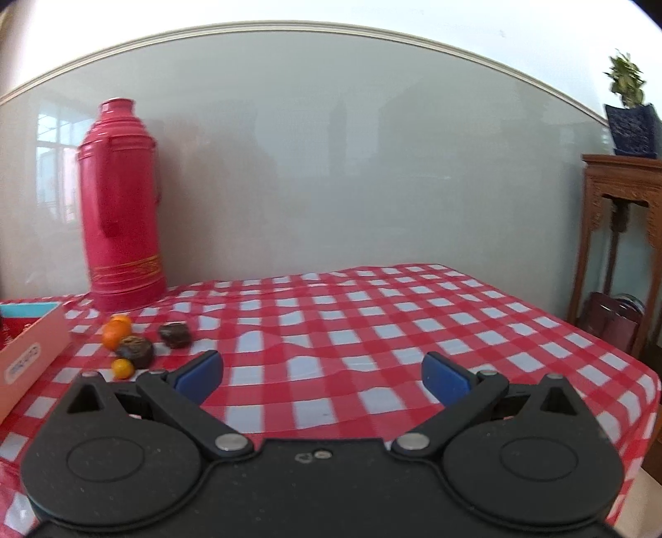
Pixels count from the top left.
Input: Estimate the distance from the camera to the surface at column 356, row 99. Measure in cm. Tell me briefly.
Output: Maybe 55.2 cm.
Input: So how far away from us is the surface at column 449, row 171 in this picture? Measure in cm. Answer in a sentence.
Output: I'd estimate 62.9 cm.
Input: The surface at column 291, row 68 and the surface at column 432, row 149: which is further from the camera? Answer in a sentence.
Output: I'd go with the surface at column 432, row 149.
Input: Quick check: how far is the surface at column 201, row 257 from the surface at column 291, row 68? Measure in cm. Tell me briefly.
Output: roughly 42.6 cm
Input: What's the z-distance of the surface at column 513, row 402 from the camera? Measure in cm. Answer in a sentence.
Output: I'd estimate 7.5 cm.
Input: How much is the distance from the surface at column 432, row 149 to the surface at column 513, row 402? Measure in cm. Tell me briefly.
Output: approx 65.5 cm
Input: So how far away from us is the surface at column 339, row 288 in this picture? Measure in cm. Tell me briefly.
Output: Around 51.5 cm.
